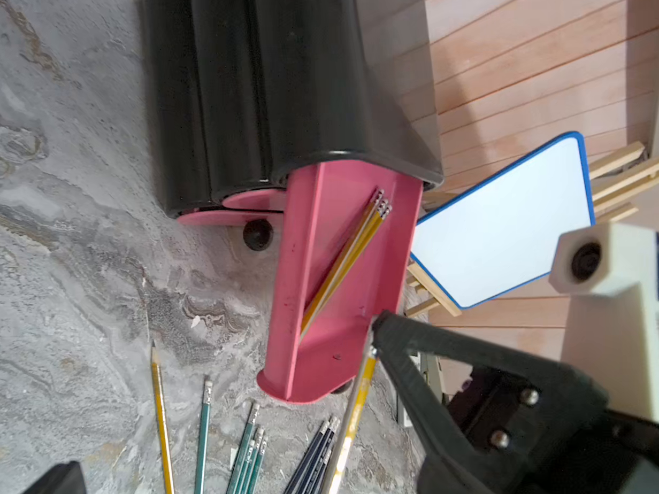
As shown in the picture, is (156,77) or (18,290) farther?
(156,77)

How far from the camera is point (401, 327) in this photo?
7.10 inches

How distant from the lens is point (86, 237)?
233mm

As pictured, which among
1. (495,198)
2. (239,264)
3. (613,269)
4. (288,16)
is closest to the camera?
(613,269)

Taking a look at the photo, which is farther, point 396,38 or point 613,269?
point 396,38

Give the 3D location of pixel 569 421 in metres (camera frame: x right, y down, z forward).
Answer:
(0.093, 0.066, 0.165)

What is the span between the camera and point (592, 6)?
1.755 ft

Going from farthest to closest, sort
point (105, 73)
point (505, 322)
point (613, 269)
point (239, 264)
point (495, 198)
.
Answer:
point (505, 322) > point (495, 198) > point (239, 264) > point (105, 73) > point (613, 269)

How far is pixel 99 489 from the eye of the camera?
21.7 cm

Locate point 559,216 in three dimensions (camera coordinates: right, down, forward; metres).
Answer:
(0.295, -0.035, 0.562)

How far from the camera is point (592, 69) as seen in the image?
2.020ft

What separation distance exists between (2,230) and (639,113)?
33.52 inches

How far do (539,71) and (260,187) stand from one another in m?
0.546

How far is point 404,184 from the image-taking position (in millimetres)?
357

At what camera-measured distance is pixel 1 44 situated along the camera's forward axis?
0.203m

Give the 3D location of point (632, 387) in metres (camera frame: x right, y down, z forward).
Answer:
(0.120, 0.055, 0.175)

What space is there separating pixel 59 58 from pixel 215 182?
0.145 meters

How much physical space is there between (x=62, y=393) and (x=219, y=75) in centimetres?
23.1

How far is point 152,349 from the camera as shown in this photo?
0.265m

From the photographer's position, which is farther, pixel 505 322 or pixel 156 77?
pixel 505 322

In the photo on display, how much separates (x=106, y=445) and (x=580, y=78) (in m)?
0.744

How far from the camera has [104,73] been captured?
0.863 feet

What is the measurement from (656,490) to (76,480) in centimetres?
18.5
